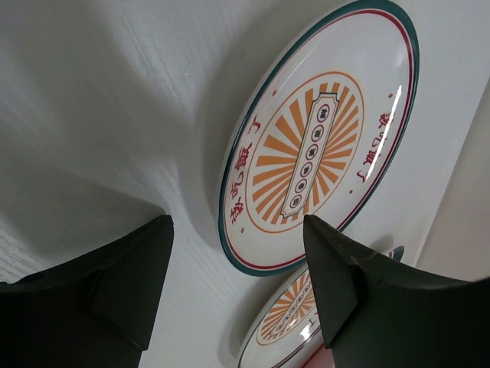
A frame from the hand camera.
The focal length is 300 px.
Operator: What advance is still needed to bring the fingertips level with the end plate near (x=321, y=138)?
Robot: The end plate near (x=321, y=138) is 6.3 cm ahead.
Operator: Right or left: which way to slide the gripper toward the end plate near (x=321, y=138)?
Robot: right
